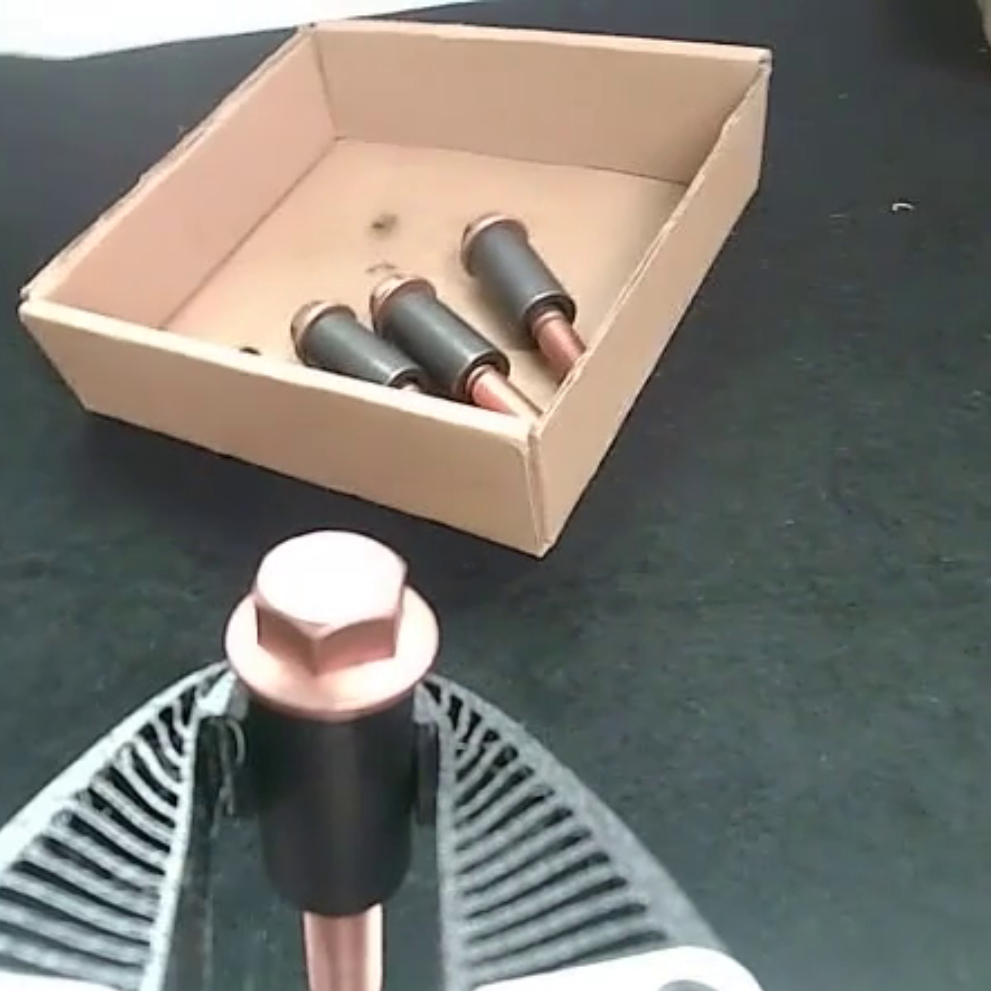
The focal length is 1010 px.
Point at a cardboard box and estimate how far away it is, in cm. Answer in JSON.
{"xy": [343, 168], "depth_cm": 34.9}
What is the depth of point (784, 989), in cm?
17.1
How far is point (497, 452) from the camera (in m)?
0.209
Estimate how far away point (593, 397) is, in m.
0.229
